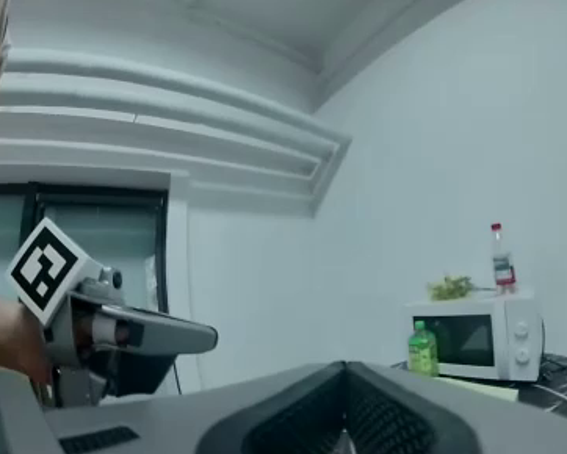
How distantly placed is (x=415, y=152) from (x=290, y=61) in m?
1.779

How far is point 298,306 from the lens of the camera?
160.5 cm

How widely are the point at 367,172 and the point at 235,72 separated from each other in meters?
1.405

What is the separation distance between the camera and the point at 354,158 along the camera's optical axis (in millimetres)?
1495

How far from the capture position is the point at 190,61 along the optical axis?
5.576 feet

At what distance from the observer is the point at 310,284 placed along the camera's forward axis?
1.699 meters

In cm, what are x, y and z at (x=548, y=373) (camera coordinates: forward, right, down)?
(32.2, 72.1, 42.2)

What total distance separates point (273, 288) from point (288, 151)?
3.370 feet

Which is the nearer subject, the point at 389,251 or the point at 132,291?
the point at 389,251

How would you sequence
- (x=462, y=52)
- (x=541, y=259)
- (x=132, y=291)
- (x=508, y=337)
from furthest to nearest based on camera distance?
(x=132, y=291) → (x=462, y=52) → (x=541, y=259) → (x=508, y=337)

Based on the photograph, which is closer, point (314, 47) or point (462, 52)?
point (462, 52)

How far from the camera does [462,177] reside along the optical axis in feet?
2.763

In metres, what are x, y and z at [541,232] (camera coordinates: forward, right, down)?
(0.539, 0.921, 0.003)

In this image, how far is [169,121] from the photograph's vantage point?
1430 mm

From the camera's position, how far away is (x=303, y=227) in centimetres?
182.4

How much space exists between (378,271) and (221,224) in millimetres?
1020

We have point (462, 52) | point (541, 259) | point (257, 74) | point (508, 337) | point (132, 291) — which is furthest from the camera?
point (257, 74)

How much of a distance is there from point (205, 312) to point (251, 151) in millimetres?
1117

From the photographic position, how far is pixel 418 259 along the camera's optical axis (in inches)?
39.52

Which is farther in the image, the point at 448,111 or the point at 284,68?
the point at 284,68

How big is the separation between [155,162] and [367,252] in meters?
1.415

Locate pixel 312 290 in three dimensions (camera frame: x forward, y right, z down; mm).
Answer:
(1686, 201, 464)

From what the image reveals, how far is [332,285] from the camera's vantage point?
1.553m
